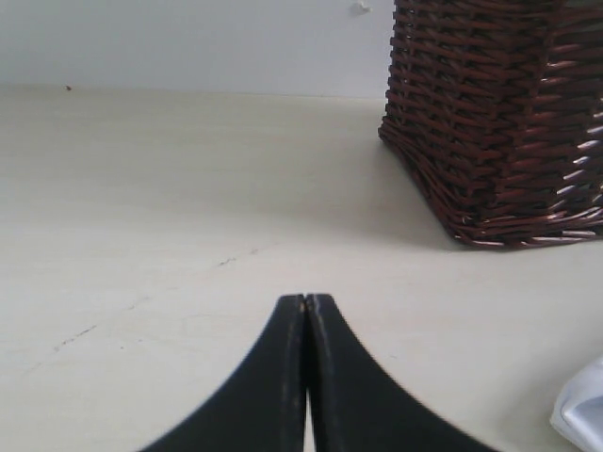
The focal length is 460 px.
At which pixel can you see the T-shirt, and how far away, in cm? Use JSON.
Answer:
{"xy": [584, 414], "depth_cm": 28.9}

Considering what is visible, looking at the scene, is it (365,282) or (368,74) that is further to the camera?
(368,74)

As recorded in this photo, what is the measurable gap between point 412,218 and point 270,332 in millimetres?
365

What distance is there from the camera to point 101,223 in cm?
40.7

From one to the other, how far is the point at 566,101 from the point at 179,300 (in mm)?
313

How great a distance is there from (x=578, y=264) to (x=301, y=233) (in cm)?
23.9

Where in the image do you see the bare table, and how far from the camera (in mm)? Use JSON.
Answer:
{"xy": [142, 208], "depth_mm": 428}

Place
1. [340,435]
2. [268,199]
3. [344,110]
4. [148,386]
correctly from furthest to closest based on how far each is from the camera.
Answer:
[344,110]
[268,199]
[148,386]
[340,435]

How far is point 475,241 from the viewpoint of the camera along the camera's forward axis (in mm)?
403

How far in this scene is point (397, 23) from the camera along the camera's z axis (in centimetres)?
48.6

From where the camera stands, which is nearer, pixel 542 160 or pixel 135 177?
pixel 542 160

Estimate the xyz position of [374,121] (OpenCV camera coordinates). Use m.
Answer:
(0.098, -0.110, 0.611)

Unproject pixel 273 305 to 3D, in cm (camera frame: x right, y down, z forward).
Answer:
(-1.9, 7.4, 34.3)

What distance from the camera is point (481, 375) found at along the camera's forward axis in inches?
12.07

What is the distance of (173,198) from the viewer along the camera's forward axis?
1.460 feet

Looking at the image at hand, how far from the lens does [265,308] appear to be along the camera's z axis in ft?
1.11

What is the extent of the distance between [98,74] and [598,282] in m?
0.63

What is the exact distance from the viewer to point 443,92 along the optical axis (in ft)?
1.34

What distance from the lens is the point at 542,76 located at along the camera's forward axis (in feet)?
1.05
